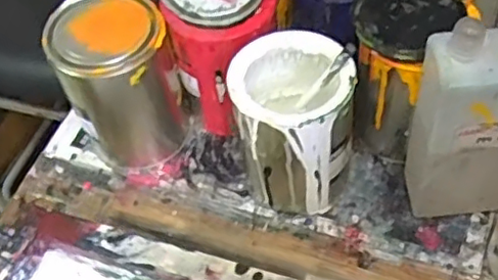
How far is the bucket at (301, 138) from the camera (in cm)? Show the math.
Edges: (291, 30), (291, 214)
Physical size ≈ 17.8 cm
Size in the image = 214 - 30 = 184 px
Focal length ≈ 630 px
Distance = focal length · physical size / size in the image = 630 · 17.8 / 184 = 60.9 cm
